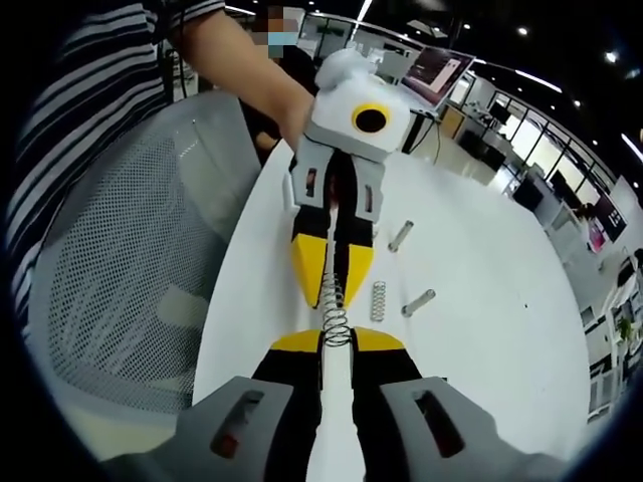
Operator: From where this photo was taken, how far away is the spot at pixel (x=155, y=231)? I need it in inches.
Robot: About 7.2 in
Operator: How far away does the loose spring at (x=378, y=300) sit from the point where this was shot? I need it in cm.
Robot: About 25.3 cm
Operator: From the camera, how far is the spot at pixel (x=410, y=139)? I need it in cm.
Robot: About 78.1 cm
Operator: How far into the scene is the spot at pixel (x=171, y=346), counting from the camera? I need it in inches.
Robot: About 6.5 in
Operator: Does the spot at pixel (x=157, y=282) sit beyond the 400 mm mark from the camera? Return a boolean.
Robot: False
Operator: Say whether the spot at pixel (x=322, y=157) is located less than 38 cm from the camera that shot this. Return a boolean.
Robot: True
